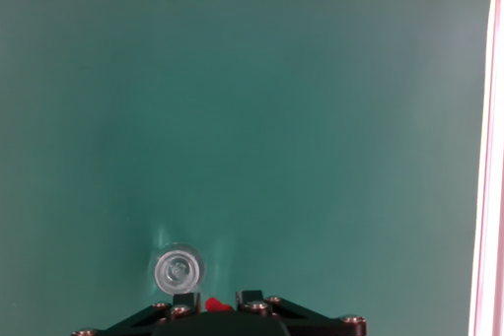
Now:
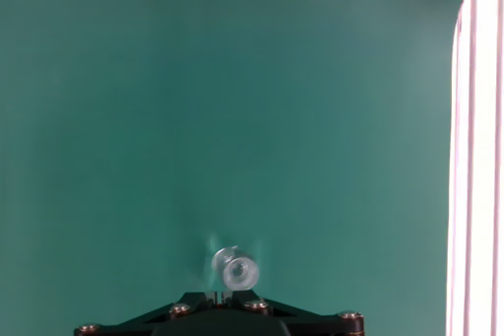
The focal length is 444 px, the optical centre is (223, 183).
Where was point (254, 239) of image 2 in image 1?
[216, 237]
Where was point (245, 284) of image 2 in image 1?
[181, 287]
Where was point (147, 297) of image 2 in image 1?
[72, 296]
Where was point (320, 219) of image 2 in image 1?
[302, 218]
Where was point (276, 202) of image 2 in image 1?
[248, 192]
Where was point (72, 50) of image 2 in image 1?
out of view
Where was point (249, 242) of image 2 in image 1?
[208, 240]
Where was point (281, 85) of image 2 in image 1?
[265, 49]
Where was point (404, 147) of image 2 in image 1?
[420, 137]
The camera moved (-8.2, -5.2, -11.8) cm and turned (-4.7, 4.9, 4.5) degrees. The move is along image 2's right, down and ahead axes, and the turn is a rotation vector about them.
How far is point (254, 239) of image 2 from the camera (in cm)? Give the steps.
Match in image 1: (216, 237)
Lens distortion: small
With the camera's turn undone = (216, 237) rotated by (4.7, -4.9, -4.5) degrees = (181, 202)
Parallax in x = 181 - 254 = -73 px
Pixels from centre = 181 - 223 = -42 px
Depth = (focal length * move right - pixels from centre * move ahead) / parallax = (444 * (-8.2) - (-42) * (-11.8)) / (-73) = (-3640.8 - 495.6) / (-73) = -4136.4 / (-73) = 56.7 cm
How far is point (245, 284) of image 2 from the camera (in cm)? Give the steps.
Match in image 1: (181, 287)
Lens distortion: small
With the camera's turn undone = (181, 287) rotated by (4.7, -4.9, -4.5) degrees = (150, 255)
Parallax in x = 150 - 245 = -95 px
Pixels from centre = 150 - 223 = -73 px
Depth = (focal length * move right - pixels from centre * move ahead) / parallax = (444 * (-8.2) - (-73) * (-11.8)) / (-95) = (-3640.8 - 861.4) / (-95) = -4502.2 / (-95) = 47.4 cm
